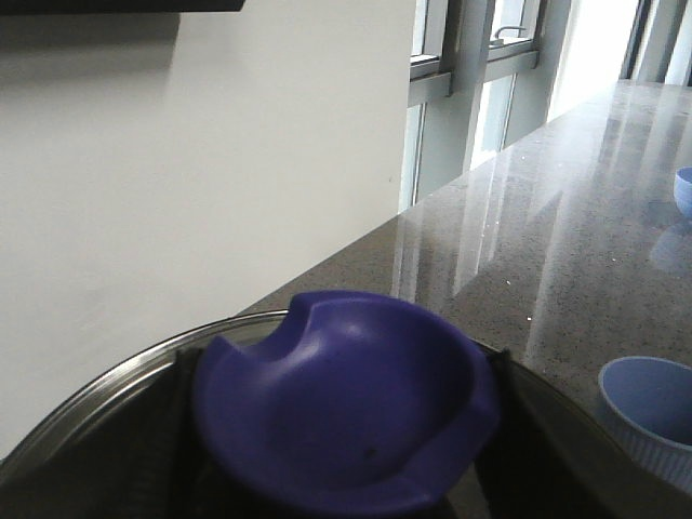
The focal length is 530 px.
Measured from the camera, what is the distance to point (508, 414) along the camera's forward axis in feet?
0.30

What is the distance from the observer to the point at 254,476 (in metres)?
0.08

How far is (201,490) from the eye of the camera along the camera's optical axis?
3.56 inches

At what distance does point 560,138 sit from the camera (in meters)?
1.17

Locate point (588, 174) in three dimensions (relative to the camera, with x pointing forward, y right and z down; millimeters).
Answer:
(964, 434, -114)

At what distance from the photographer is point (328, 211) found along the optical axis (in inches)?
25.34

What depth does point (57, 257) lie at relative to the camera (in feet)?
1.23

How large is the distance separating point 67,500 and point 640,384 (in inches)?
14.81

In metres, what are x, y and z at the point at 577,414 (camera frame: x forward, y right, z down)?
(0.083, 0.036, 0.027)

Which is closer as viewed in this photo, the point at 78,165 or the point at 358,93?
the point at 78,165

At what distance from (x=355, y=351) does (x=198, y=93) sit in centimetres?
37.5

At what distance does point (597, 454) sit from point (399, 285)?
1.769 feet

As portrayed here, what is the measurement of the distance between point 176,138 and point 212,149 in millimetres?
40

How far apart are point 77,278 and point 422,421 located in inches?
14.13

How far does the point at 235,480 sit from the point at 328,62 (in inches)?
20.89

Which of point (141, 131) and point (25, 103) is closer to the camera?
point (25, 103)

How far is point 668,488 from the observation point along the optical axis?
0.07 meters

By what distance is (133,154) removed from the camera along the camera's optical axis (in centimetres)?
40.1

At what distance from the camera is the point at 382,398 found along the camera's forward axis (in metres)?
0.10

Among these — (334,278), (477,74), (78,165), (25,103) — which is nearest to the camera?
(25,103)

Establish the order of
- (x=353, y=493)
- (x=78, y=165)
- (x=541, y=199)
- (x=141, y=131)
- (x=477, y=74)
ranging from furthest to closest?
(x=477, y=74), (x=541, y=199), (x=141, y=131), (x=78, y=165), (x=353, y=493)

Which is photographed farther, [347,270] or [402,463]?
[347,270]

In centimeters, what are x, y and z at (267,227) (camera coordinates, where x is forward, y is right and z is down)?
(55.6, -8.3, -1.1)
